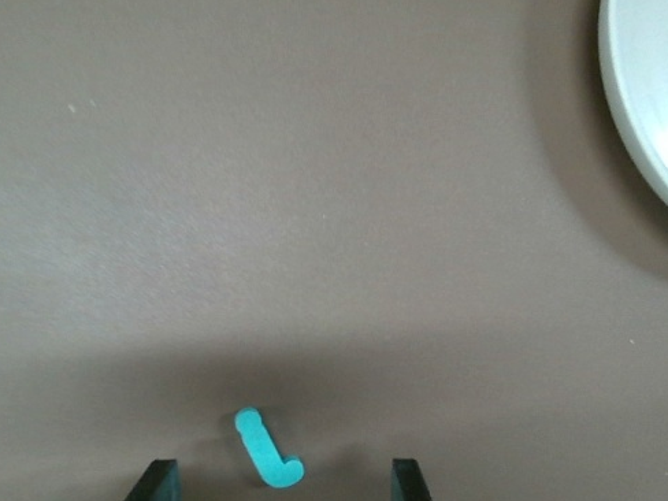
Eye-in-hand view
**How far back from the lens is the surface at (256, 463)?
A: 7.5 inches B: 2.7 inches C: 4.5 inches D: 1.6 inches**
A

**How far back from the lens is the surface at (318, 314)?
A: 13.4 inches B: 8.2 inches**
B

**How far back from the lens is the surface at (654, 112)?
A: 2.0 inches B: 4.4 inches C: 9.6 inches**
C

**How far back from the lens is the surface at (242, 233)?
A: 8.1 inches B: 4.3 inches**
A

